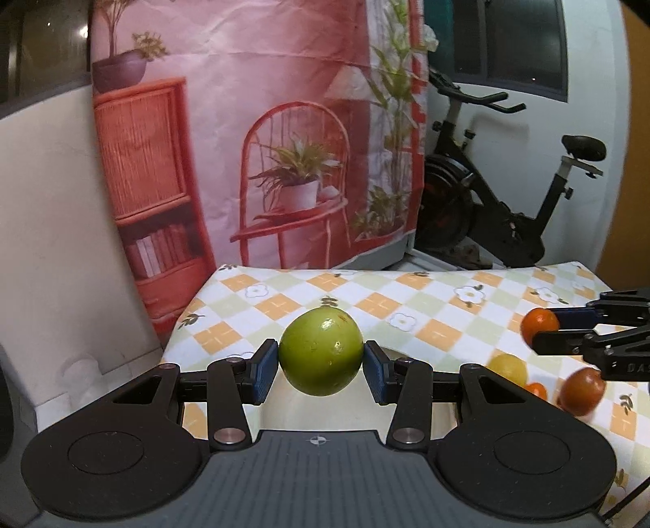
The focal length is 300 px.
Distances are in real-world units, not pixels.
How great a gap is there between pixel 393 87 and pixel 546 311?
109.0 centimetres

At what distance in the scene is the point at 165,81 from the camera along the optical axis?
50.2 cm

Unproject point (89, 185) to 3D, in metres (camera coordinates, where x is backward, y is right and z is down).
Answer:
(-0.682, -0.679, -0.266)

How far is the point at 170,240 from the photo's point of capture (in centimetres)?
66.8

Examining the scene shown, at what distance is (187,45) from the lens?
0.49m

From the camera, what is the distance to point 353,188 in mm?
1052

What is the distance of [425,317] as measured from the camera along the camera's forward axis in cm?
44.6

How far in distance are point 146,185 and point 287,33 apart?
1.806 feet

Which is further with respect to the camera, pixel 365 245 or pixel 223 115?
pixel 365 245

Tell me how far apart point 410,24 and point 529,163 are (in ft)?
2.87

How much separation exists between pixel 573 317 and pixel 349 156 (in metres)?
0.91

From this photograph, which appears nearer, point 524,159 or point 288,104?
point 288,104

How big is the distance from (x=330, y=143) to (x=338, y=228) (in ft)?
0.99

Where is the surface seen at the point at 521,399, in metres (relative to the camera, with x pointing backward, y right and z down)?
(-0.064, 0.056, 0.034)

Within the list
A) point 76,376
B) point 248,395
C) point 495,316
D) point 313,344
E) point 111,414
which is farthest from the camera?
point 76,376

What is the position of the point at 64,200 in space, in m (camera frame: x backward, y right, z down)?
(-0.646, -0.752, -0.222)

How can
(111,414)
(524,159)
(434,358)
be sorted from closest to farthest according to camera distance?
(111,414) < (434,358) < (524,159)

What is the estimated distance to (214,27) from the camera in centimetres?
50.8

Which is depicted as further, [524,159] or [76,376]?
[524,159]

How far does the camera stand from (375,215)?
3.926ft

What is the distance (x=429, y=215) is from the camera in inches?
57.44

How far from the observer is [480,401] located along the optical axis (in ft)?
0.22

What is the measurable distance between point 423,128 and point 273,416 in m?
1.31
